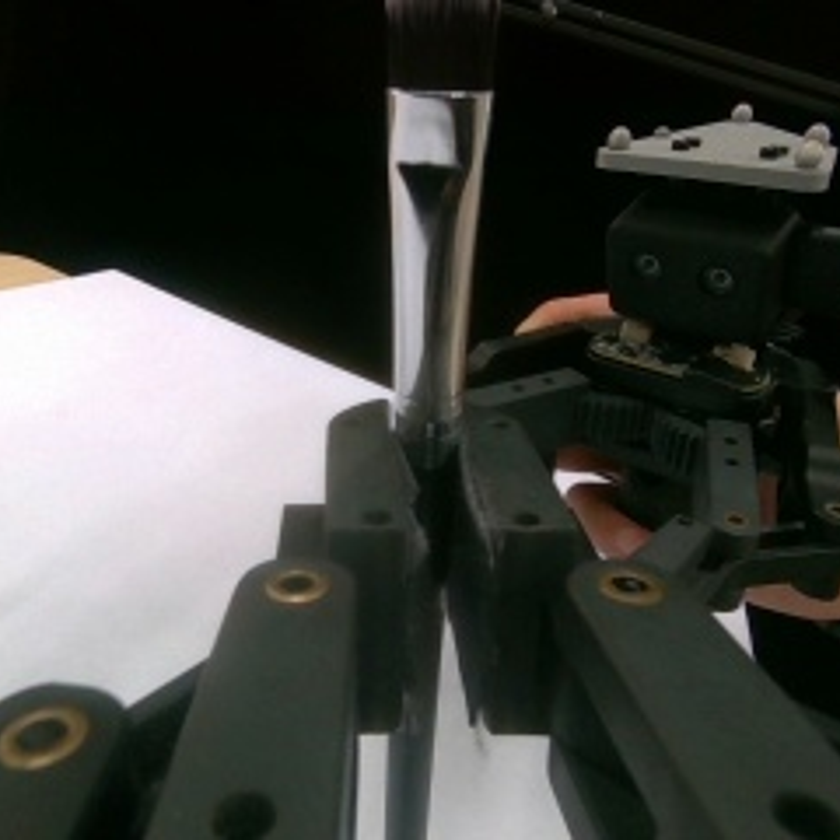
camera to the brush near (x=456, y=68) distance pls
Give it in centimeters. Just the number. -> 7.1
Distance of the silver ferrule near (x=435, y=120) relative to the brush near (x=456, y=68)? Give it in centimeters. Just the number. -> 0.5
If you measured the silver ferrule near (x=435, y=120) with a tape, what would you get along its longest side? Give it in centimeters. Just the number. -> 4.2
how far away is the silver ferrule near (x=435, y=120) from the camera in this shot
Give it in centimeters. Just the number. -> 7.3
